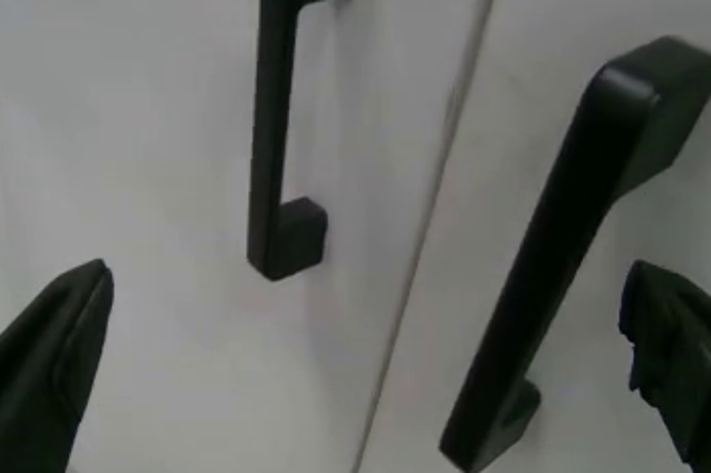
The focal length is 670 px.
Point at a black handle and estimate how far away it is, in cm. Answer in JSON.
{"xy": [646, 94], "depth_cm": 8.6}
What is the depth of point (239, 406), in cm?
29.4
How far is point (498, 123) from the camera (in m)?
0.130
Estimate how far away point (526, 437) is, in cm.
15.7
